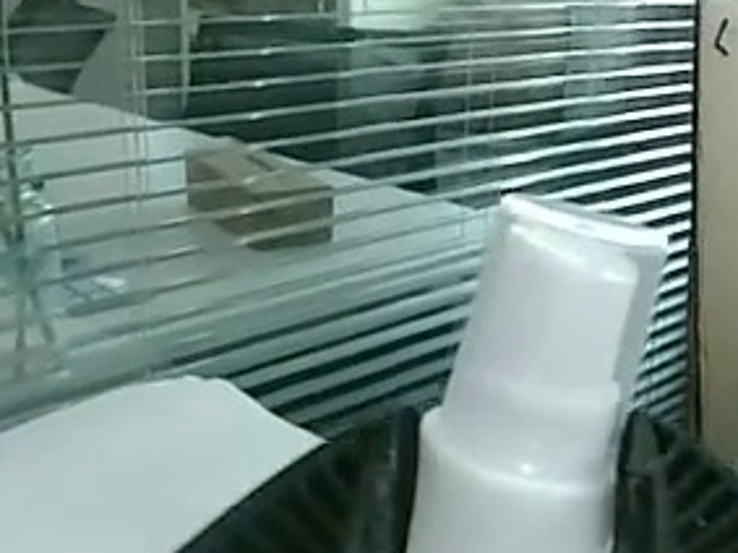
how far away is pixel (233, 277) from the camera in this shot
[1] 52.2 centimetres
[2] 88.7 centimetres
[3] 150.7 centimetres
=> 2
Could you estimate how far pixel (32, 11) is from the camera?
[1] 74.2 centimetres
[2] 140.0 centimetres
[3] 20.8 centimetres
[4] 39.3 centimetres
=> 1
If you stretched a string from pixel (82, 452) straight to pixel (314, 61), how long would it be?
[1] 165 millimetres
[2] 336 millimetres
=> 2
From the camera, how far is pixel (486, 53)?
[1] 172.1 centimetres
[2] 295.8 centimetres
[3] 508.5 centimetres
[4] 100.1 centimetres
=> 4
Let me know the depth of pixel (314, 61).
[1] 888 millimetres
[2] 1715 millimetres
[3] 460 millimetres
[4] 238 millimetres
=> 1
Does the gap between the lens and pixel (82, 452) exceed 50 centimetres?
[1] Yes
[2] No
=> 1
